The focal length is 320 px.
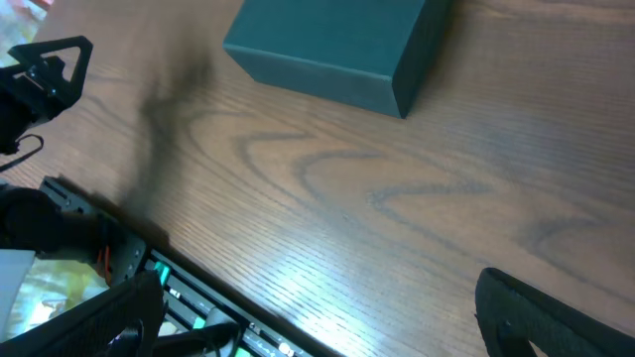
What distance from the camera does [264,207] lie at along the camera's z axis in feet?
1.26

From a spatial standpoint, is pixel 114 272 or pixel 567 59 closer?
pixel 567 59

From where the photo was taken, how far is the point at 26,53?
30.9 cm

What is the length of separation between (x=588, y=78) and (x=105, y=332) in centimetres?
38.3

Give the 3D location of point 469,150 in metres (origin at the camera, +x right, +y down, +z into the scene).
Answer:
(0.150, -0.026, 0.310)

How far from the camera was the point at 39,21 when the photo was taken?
0.93 m

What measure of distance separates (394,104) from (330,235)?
0.488ft

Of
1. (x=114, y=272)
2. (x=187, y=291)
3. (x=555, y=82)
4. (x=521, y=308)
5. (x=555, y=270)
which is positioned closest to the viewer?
(x=521, y=308)

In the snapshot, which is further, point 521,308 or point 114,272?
point 114,272

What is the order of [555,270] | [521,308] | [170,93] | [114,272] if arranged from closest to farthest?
1. [521,308]
2. [555,270]
3. [114,272]
4. [170,93]

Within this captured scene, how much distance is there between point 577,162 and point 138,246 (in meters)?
0.48

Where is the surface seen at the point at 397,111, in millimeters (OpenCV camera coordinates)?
(84, -67, 328)

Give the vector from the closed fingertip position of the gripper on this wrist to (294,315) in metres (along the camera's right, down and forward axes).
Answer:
(-0.021, 0.111, 0.241)

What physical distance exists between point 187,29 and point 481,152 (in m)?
0.48

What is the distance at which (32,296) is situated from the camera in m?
0.41

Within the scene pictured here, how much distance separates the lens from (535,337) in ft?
0.22

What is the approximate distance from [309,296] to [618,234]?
0.27 meters

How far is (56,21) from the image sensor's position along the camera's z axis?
2.358 ft

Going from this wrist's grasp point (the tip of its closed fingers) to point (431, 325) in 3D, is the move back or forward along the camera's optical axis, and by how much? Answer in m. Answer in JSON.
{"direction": "forward", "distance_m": 0.190}

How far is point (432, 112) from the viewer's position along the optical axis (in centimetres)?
33.4

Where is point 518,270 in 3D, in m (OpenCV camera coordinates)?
(0.173, 0.079, 0.271)

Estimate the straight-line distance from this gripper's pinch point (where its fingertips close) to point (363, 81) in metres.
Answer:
0.24

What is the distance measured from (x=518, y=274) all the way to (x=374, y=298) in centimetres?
12.6

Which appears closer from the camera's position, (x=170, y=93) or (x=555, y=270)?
(x=555, y=270)

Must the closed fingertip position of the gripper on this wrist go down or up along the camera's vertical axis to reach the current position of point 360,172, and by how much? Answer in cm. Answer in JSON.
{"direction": "up", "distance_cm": 4.0}

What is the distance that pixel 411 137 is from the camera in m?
0.34

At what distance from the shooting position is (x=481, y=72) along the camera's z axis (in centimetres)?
32.4
